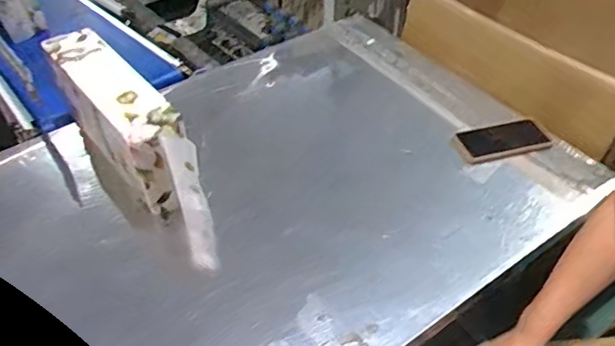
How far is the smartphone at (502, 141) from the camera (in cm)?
95.9
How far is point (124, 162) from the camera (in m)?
0.86
